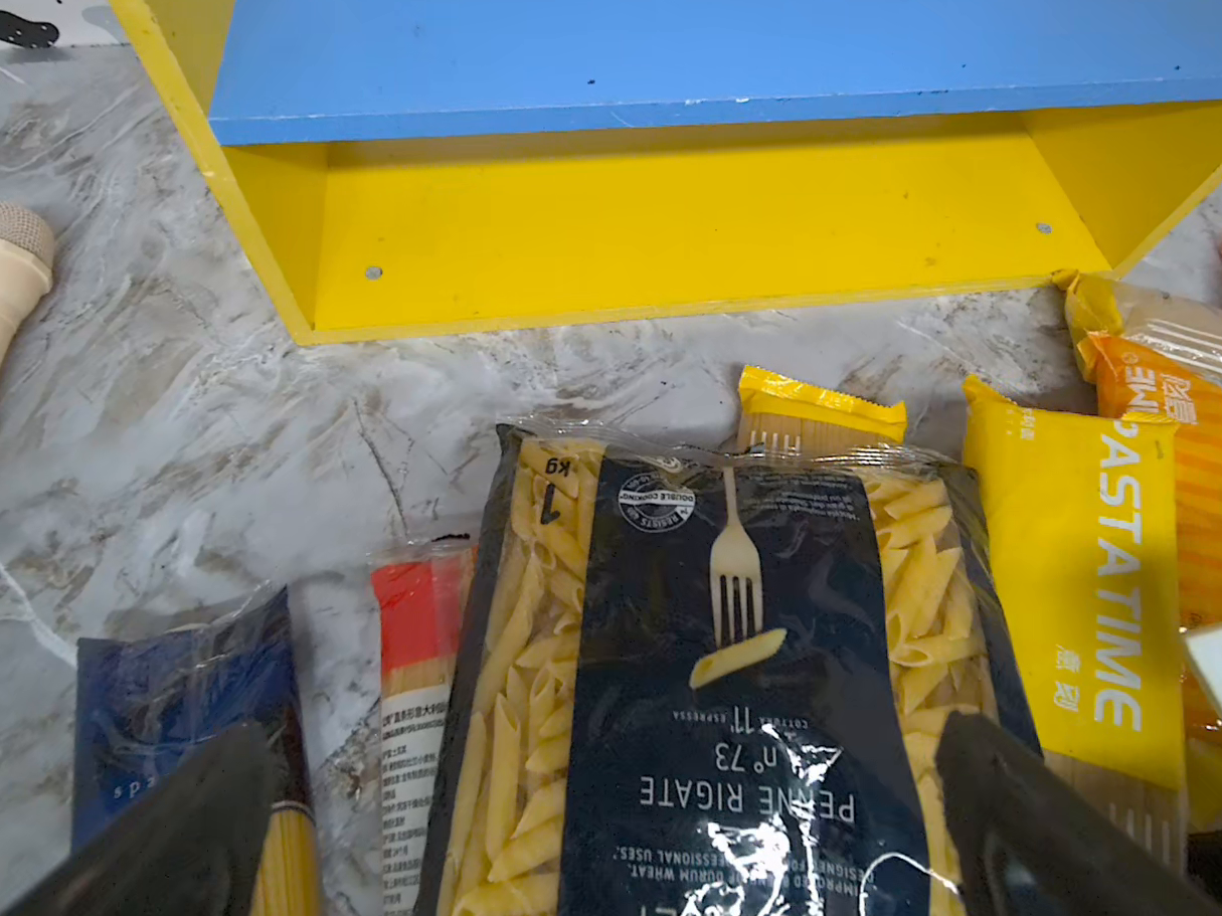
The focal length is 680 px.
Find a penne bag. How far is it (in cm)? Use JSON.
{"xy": [723, 647], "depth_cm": 23.3}
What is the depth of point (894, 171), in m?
0.46
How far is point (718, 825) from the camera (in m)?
0.21
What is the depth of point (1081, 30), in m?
0.32
